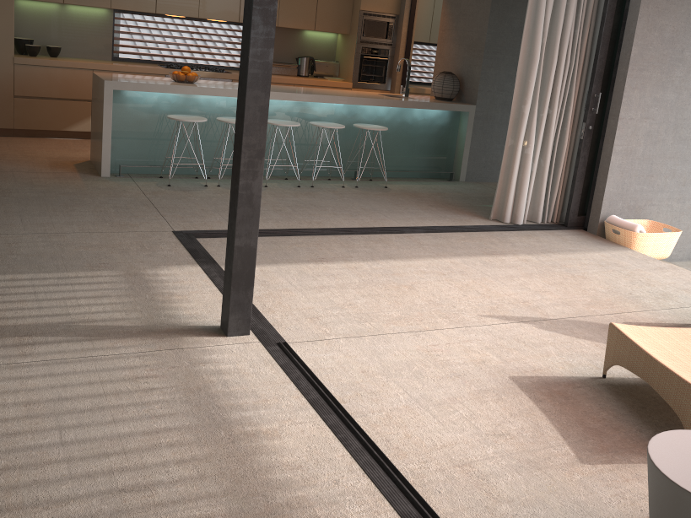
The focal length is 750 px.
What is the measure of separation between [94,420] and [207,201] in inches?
147

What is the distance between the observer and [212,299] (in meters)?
4.27

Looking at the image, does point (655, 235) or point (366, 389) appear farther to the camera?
point (655, 235)

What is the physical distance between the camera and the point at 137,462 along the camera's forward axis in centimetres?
270

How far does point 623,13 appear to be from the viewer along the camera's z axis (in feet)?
21.3

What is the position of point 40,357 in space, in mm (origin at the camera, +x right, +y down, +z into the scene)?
(-1369, 440, 3383)

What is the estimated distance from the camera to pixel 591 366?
4013 millimetres

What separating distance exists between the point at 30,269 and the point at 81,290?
1.52 feet

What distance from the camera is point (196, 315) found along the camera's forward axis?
13.2ft

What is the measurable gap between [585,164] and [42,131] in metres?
6.00

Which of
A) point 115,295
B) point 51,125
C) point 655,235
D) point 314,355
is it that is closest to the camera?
point 314,355

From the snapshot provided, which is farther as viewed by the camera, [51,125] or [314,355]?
[51,125]

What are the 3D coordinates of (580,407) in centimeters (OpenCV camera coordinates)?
(109, 69, 354)

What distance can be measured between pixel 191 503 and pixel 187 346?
1227mm

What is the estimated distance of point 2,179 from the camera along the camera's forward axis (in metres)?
6.45

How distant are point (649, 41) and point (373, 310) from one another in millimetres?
3929

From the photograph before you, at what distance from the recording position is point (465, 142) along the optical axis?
858cm

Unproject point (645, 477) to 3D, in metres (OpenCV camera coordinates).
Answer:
(1.19, 0.86, 3.03)

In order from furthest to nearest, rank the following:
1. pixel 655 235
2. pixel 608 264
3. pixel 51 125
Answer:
1. pixel 51 125
2. pixel 655 235
3. pixel 608 264

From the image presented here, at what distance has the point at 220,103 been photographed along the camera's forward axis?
24.2ft

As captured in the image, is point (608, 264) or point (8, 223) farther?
point (608, 264)

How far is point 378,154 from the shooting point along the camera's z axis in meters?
8.33

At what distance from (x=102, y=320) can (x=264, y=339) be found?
838 mm
